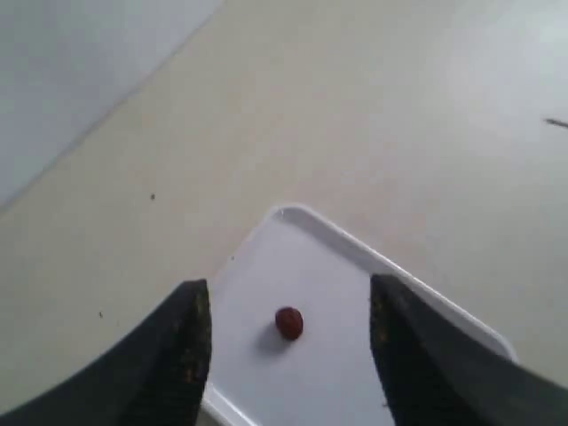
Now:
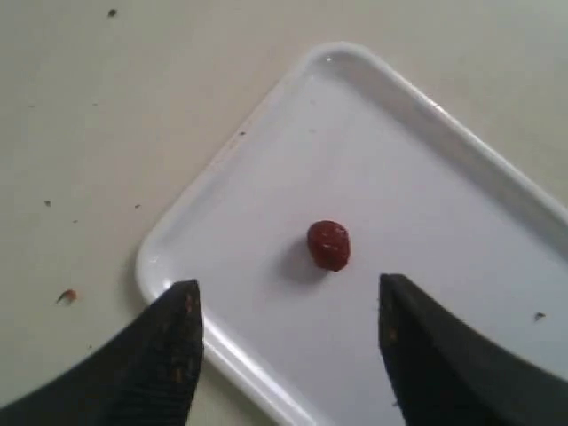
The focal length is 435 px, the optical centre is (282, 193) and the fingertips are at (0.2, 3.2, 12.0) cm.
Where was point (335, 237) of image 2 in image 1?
[292, 316]
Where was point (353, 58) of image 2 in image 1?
[298, 211]
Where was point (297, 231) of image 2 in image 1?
[268, 317]
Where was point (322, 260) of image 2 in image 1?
[285, 332]
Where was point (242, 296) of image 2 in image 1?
[232, 364]
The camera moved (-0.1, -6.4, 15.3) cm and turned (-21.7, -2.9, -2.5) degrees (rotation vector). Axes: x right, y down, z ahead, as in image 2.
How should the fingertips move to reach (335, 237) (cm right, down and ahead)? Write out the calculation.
Match in image 1: (292, 316)
Lens distortion: small
With the camera's turn undone = (292, 316) rotated by (21.7, 2.9, 2.5) degrees = (312, 149)
Disparity in y = 149 - 237 = -88 px
Pixels from centre = 149 - 193 = -44 px
Depth = (focal length · move down - pixels from centre · move ahead) / disparity = (435 · (-6.4) - (-44) · 15.3) / (-88) = (-2784 - (-673.2)) / (-88) = -2110.8 / (-88) = 24.0 cm
Right of the camera = (x - centre x) · depth / focal length = (335 - 282) · 24.0 / 435 = 2.9 cm
Down from the camera = (y - centre y) · depth / focal length = (237 - 193) · 24.0 / 435 = 2.4 cm
From the fingertips = (right, down, depth) - fingertips = (2.9, 2.4, 24.0) - (0.2, 3.2, 12.0) = (2.7, -0.8, 12.0) cm
Would closing now pinch that exact spot? no
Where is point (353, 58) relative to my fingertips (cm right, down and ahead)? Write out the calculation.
Match in image 1: (298, 211)
Lens distortion: small, but the shift is too small to rely on once the turn is undone
Depth ≈ 25.8 cm
Right of the camera = (x - centre x) · depth / focal length = (353 - 282) · 25.8 / 435 = 4.2 cm
Down from the camera = (y - centre y) · depth / focal length = (58 - 193) · 25.8 / 435 = -8.0 cm
From the fingertips = (right, down, depth) - fingertips = (4.2, -8.0, 25.8) - (0.2, 3.2, 12.0) = (4.0, -11.2, 13.8) cm
Would closing now pinch that exact spot? no
